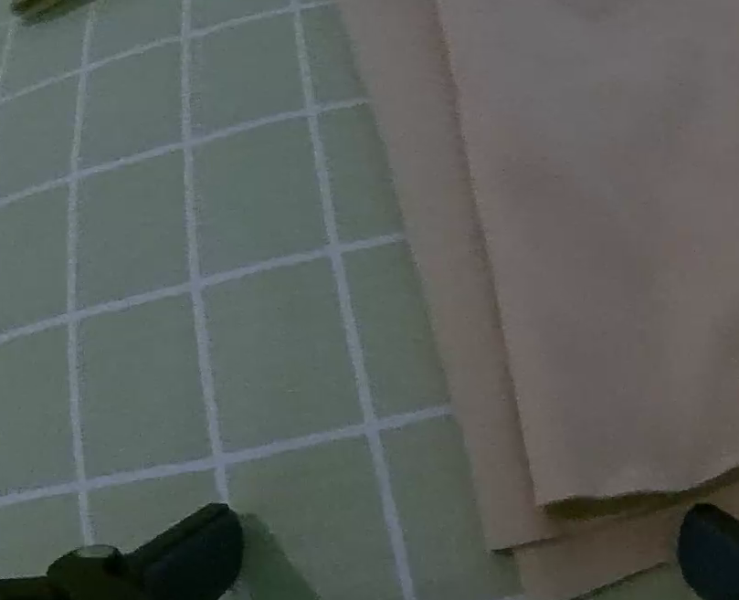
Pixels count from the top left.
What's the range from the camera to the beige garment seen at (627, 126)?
Depth: 16.9 centimeters.
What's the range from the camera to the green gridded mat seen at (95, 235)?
Depth: 18.2 centimeters.
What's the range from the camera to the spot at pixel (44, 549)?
Depth: 14.9 centimeters.
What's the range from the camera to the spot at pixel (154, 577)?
Depth: 10.3 centimeters.
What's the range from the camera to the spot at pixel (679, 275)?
Depth: 15.2 centimeters.
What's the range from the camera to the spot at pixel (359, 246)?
Depth: 17.1 centimeters.
